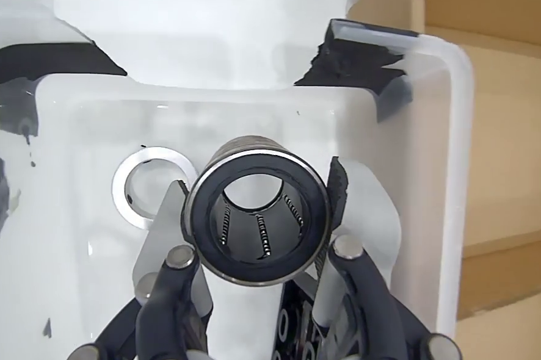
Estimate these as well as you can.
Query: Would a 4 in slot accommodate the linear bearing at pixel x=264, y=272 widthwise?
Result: Yes
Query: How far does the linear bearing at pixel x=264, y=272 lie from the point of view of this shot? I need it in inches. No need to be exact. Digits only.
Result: 4
